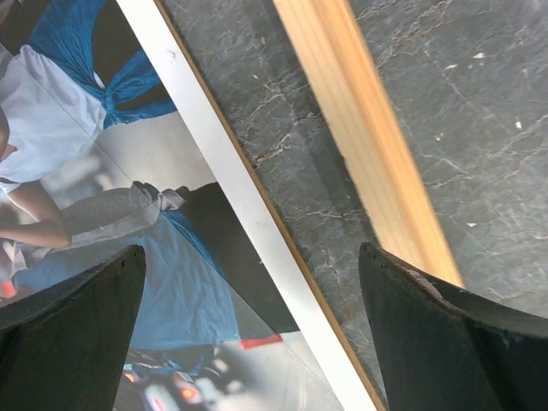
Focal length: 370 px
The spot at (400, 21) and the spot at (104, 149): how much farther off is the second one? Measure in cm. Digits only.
3.4
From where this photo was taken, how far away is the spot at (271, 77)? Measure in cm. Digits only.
16.9
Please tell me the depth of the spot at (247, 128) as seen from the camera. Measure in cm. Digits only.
17.6
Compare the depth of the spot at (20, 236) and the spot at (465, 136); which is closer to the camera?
spot at (465, 136)
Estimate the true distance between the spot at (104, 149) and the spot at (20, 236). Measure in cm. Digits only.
8.4
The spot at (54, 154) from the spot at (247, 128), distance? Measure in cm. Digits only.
10.8
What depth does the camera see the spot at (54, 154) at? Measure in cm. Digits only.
19.4
